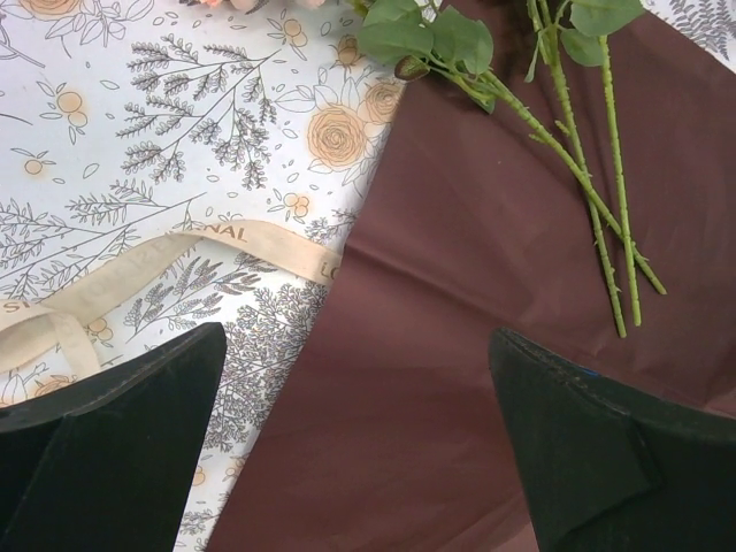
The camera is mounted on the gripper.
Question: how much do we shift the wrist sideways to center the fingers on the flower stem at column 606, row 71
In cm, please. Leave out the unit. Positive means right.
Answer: 17.4

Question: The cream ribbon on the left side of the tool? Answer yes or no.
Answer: yes

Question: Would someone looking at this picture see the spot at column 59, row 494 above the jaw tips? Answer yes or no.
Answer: no

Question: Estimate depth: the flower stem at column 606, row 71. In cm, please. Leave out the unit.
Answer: 31.4

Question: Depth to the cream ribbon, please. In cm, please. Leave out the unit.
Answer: 25.6

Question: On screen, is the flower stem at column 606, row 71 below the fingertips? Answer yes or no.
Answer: no

